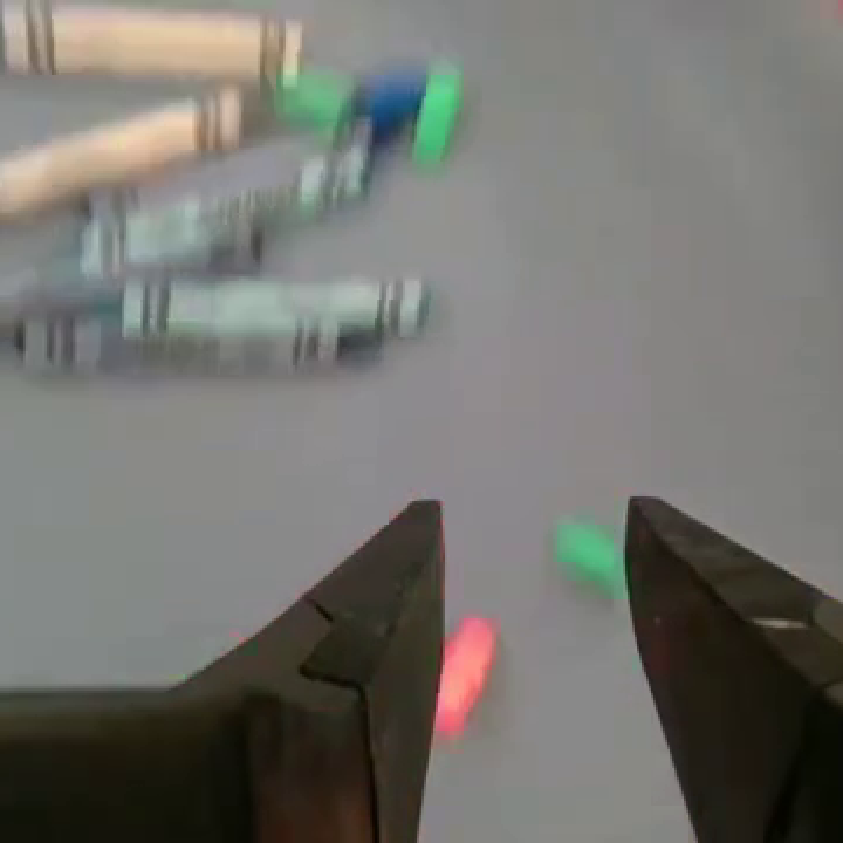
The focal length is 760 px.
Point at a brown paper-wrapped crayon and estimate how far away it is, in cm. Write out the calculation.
Position in the image: (66, 38)
Edges: (4, 35), (301, 50)
Apparent size = √((301 - 4)² + (50 - 35)²) = 297 px
Actual size ≈ 7.7 cm
Distance = focal length · actual size / apparent size = 760 · 7.7 / 297 = 19.7 cm
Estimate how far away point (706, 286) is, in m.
0.235
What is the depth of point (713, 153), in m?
0.244
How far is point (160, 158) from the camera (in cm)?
20.4
